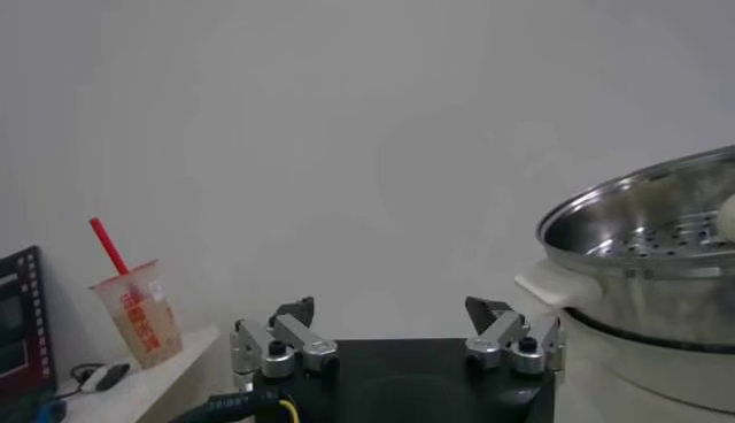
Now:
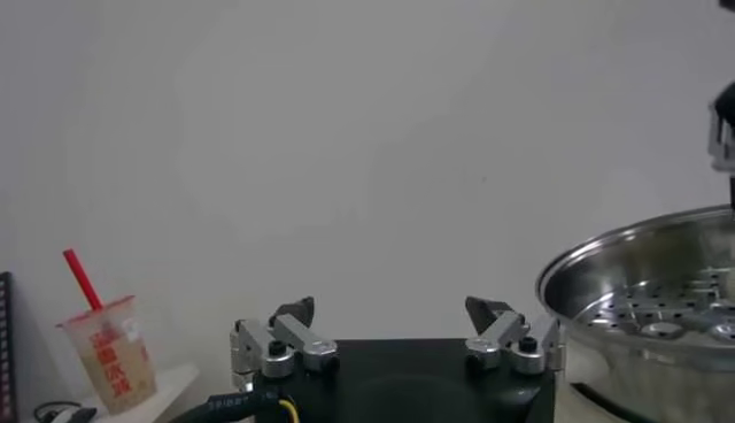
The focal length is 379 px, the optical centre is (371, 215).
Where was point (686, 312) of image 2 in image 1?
[678, 249]
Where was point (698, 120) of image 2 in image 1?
[696, 75]
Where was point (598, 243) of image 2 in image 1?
[597, 192]
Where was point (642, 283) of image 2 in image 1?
[638, 229]
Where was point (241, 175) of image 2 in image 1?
[252, 144]
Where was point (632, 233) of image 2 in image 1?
[628, 182]
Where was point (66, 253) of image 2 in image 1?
[91, 221]
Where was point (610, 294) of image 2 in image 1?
[609, 241]
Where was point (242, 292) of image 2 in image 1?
[258, 257]
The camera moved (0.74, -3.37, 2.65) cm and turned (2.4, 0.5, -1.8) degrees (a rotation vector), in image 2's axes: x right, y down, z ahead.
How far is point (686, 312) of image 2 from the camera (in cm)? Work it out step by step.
In image 1: (678, 249)
Lens distortion: small
Corrected for the turn = (678, 249) rotated by (-2.4, -0.5, 1.8) degrees = (673, 274)
Disparity in y = 274 − 312 = -38 px
Pixels from centre = 274 − 215 = 59 px
Depth = (focal length × move down − pixels from centre × move ahead) / disparity = (379 × (-3.37) − 59 × 2.65) / (-38) = (-1277.23 − 156.35) / (-38) = -1433.58 / (-38) = 37.7 cm
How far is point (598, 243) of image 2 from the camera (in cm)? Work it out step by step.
In image 1: (597, 192)
Lens distortion: small
Corrected for the turn = (597, 192) rotated by (-2.4, -0.5, 1.8) degrees = (593, 215)
Disparity in y = 215 − 243 = -28 px
Pixels from centre = 215 − 215 = 0 px
Depth = (focal length × move down − pixels from centre × move ahead) / disparity = (379 × (-3.37) − 0 × 2.65) / (-28) = (-1277.23 − 0) / (-28) = -1277.23 / (-28) = 45.6 cm
